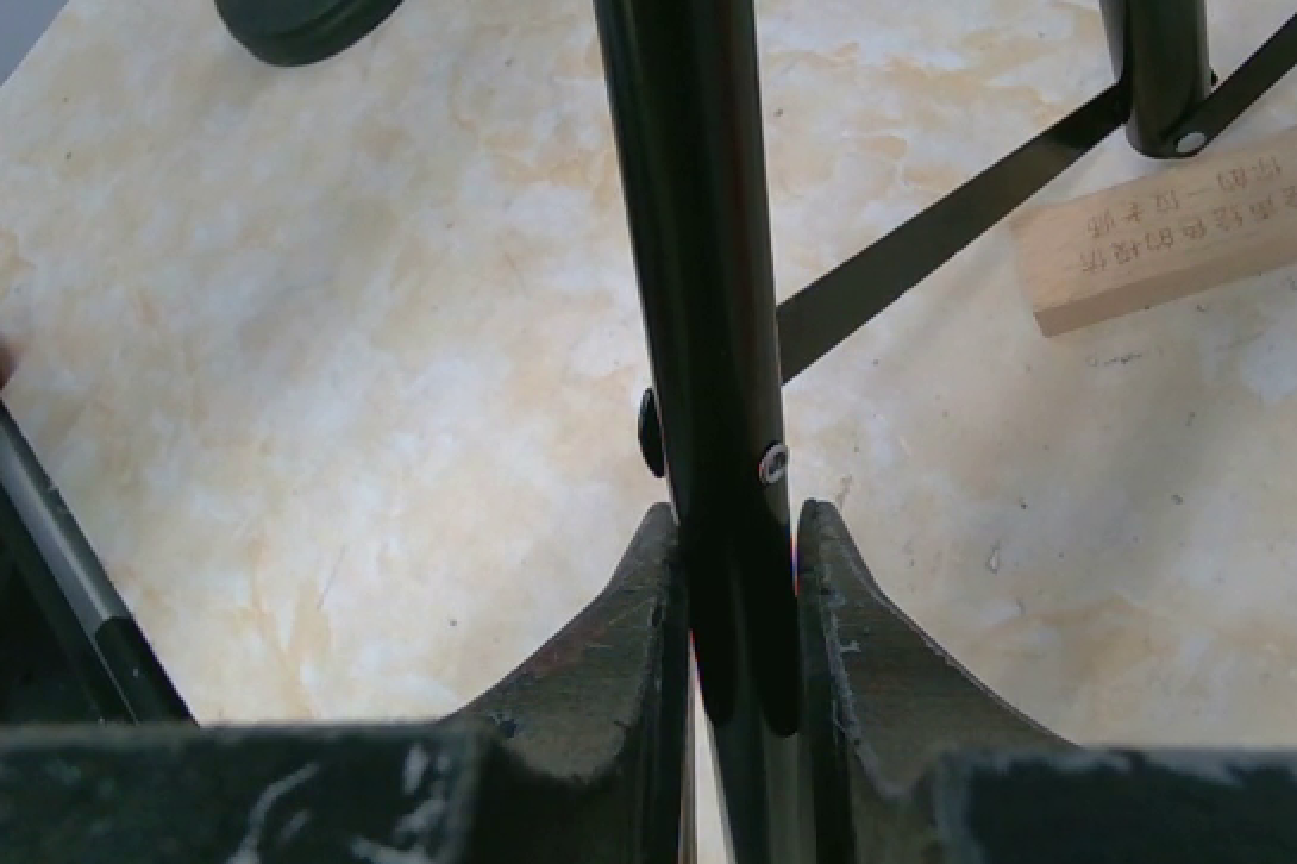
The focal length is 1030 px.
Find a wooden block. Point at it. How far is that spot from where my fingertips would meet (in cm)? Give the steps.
Where the fingertips would meet: pixel (758, 525), depth ≈ 14.9 cm
Wooden block: pixel (1257, 208), depth ≈ 21.4 cm
Forward = object depth - fingertip depth = 21.4 - 14.9 = 6.5 cm
Right of the fingertips ≈ 10.2 cm
Down from the fingertips ≈ -5.7 cm
Straight-line distance = √(forward² + right² + down²) = √(6.5² + 10.2² + (-5.7)²) = 13.4 cm
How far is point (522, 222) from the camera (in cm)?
31.7
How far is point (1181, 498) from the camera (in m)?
0.21
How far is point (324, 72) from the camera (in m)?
0.39
